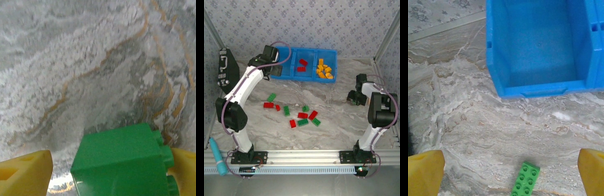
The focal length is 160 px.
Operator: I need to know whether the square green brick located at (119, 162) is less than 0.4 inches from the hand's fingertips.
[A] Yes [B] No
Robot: [B]
